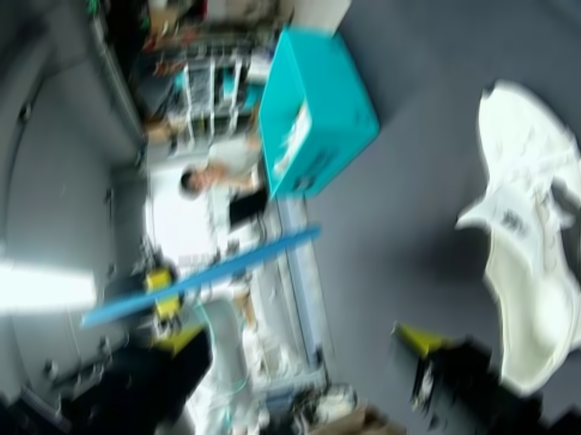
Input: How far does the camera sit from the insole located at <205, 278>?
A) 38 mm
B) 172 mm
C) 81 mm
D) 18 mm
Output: B
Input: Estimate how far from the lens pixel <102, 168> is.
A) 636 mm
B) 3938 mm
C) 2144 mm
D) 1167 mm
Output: B
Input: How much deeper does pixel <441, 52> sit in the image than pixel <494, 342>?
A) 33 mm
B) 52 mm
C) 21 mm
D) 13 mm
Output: A
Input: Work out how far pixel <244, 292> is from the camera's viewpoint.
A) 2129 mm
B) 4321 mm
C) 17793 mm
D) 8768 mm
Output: B
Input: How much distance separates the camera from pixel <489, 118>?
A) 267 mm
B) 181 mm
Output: B
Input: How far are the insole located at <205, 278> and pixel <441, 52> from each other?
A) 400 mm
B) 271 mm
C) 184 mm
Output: A
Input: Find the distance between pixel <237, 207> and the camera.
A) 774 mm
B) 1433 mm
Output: B
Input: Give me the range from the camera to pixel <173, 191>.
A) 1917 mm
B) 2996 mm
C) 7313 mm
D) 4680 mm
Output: D
